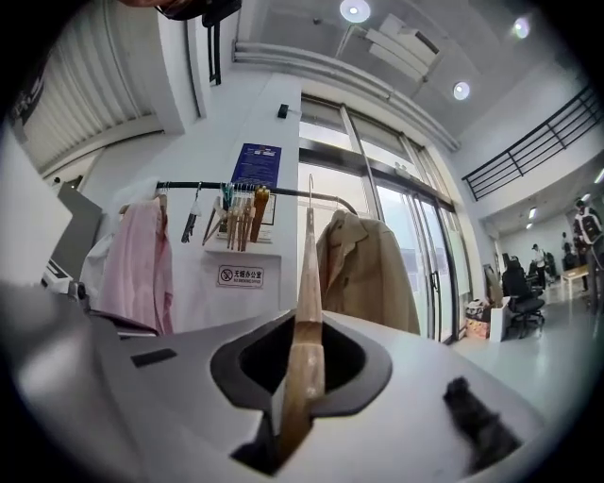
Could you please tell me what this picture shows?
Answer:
It shows a fisheye view of a bright indoor space, with a wooden hanger seen edge-on in the foreground and clothes hanging from a dark rail behind it.
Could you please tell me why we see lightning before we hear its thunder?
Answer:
Light travels much faster than sound, so the flash reaches us first.
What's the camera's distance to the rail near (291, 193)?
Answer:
56.5 centimetres
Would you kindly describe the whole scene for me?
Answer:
This is a wide, distorted view of a white-walled room with a high ceiling, round lights and tall glass doors. A pink garment and a tan jacket hang from a dark rail, with several hangers between them and a no-smoking sign on the wall below. On the right, the room opens into a larger area with a black office chair and a railing above.
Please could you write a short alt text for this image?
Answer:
Fisheye view of a wooden hanger in front of a clothes rail in a bright, high-ceilinged room.
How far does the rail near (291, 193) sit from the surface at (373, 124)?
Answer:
369.4 centimetres
